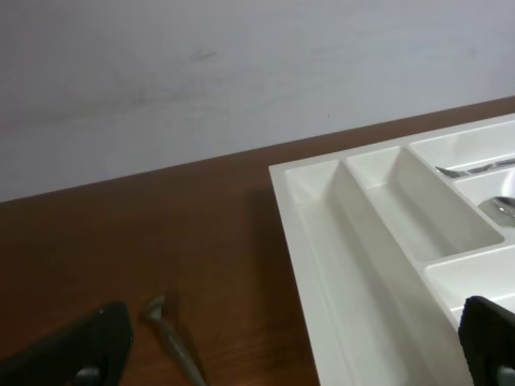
To be level with the utensil at (152,310), the gripper must still advance 6.7 in.
The lateral correction needed for the utensil at (152,310) is to the left.
